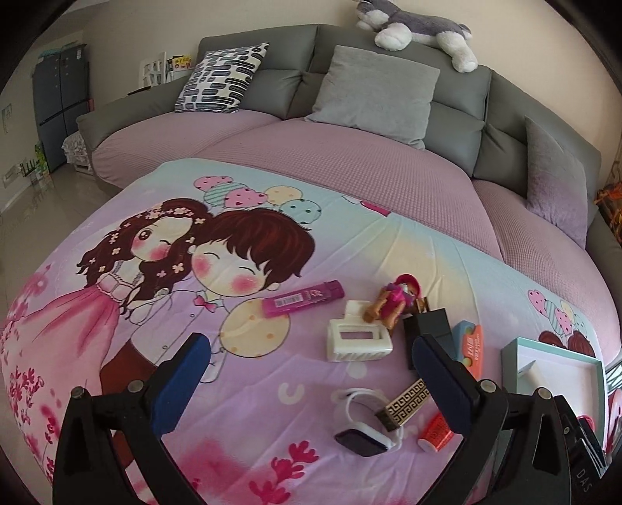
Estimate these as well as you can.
Could you tell me how far apart the surface at x=454, y=187 and the surface at x=376, y=79 really are?
Answer:
around 46.4 cm
What's the distance from my viewpoint to the surface at x=372, y=319?
Answer:
around 20.0 cm
Tell me how far it is between the surface at x=312, y=354 and the surface at x=372, y=319.
Answer:
around 6.0 cm
please estimate depth for the surface at x=116, y=335
Answer:
around 17.7 cm
i need the depth for the surface at x=376, y=79
Answer:
around 59.6 cm
How long would a straight line from the surface at x=116, y=335 to the surface at x=320, y=123 be?
Answer:
around 77.5 cm
